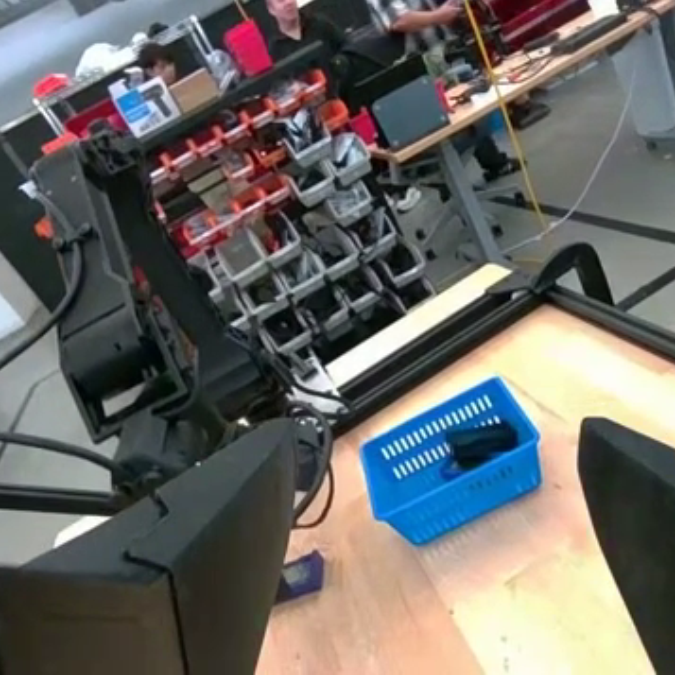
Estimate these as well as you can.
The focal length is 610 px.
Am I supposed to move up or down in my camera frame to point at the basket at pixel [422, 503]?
down
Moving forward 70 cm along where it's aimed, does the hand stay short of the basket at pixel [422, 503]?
no
